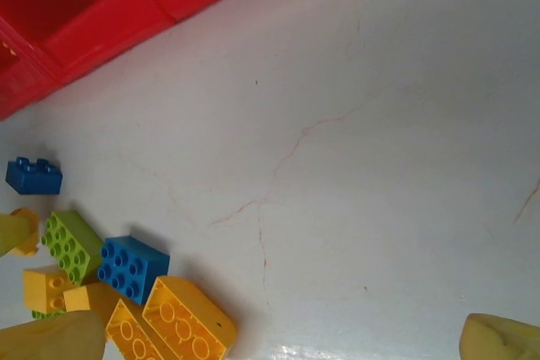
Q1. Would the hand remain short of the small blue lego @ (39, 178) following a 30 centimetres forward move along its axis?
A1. No

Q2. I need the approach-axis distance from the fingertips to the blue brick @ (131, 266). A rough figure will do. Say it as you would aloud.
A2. Twelve centimetres

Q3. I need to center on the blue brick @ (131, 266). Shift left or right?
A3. Left

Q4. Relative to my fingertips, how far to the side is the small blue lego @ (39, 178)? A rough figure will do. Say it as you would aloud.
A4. Left by twenty-one centimetres

